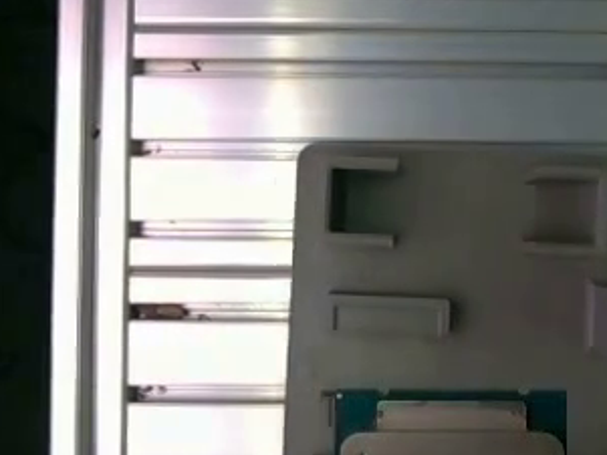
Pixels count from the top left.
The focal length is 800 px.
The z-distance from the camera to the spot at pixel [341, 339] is 38.0 cm.
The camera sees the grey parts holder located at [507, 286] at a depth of 37.4 cm.
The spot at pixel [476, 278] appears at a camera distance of 37.6 cm.
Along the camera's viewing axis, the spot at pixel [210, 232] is 39.8 cm out.
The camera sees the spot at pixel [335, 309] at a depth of 37.3 cm.
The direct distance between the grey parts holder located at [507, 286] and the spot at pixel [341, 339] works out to 8.2 cm.
